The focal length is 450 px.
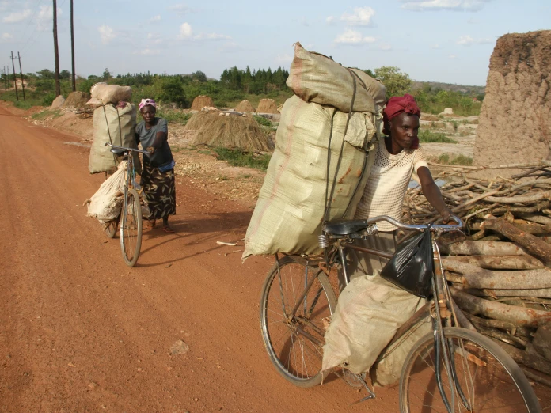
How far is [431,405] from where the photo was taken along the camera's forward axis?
254 centimetres

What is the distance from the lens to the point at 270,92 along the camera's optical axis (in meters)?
53.9

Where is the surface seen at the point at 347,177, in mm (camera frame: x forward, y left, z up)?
(2566, -413, 165)

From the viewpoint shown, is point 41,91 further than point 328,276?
Yes

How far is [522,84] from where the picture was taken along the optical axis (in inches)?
223

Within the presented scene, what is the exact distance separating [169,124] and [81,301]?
55.7ft

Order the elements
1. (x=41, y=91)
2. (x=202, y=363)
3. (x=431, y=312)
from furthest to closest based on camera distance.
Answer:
(x=41, y=91)
(x=202, y=363)
(x=431, y=312)

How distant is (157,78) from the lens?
40113mm

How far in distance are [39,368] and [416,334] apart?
2432mm

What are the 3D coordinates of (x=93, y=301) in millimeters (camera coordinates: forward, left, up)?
(4006, 1644, -856)

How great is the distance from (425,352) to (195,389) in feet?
4.90

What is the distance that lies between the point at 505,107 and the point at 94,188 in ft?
22.8

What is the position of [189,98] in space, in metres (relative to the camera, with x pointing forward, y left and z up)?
(36.45, 7.04, 8.85)

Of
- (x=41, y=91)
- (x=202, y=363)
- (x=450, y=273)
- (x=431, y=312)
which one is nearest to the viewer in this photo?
(x=431, y=312)

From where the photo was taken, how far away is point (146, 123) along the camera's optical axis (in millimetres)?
5441

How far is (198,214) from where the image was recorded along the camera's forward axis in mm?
6983

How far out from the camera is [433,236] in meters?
2.13

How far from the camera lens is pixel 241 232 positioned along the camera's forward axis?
20.3ft

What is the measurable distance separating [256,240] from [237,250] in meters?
2.74

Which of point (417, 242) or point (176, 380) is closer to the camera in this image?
point (417, 242)

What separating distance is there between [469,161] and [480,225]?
8253mm

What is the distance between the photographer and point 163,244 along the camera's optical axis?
5.59m

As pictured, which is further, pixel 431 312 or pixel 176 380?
pixel 176 380
